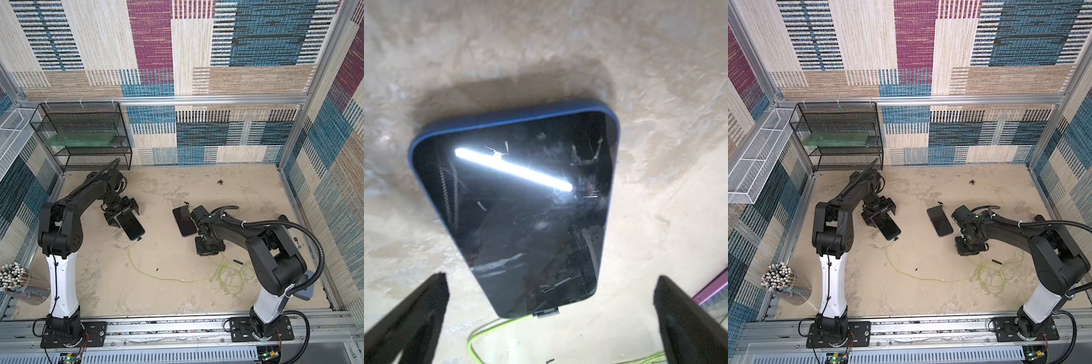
What is the blue-cased phone seen at (516, 211)'s position relative to the fingertips, in the tool frame?
=> 0.6 inches left, 1.2 inches up, 0.4 inches forward
What is the small black plug seen at (548, 312)'s position relative to the fingertips, in the tool frame?
=> 0.2 inches left, 3.0 inches down, 1.4 inches forward
